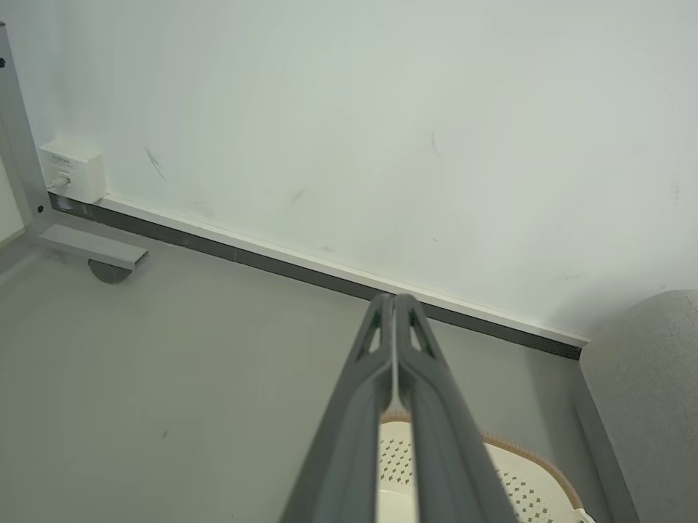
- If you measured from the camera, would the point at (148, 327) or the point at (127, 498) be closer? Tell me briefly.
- The point at (127, 498) is in front.
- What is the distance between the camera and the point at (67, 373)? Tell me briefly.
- Estimated at 21.0 inches.
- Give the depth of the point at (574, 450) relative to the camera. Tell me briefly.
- That's 23.9 inches.
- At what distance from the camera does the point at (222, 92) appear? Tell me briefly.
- Its depth is about 23.6 inches.
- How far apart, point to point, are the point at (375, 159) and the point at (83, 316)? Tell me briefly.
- roughly 21.8 inches
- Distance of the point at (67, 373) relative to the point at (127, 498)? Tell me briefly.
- It comes to 8.4 inches.
